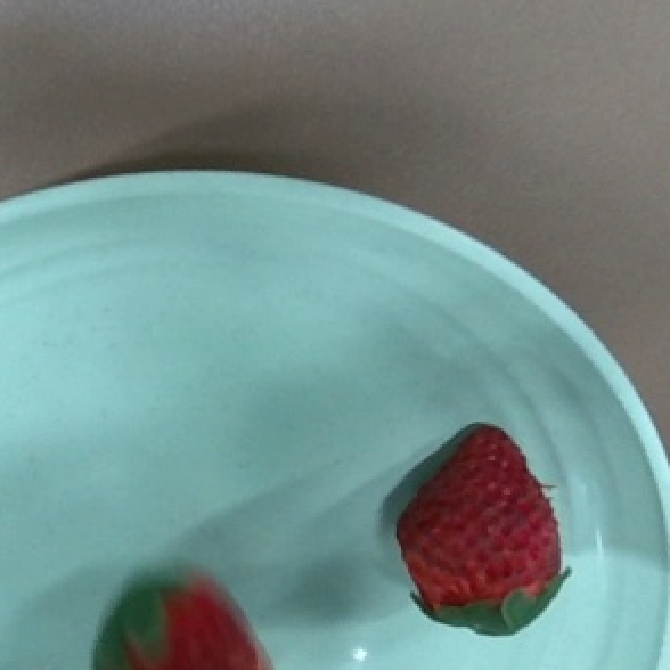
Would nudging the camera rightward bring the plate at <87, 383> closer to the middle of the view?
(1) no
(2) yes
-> (1) no
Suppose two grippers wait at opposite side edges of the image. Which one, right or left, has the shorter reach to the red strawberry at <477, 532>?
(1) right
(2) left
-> (1) right
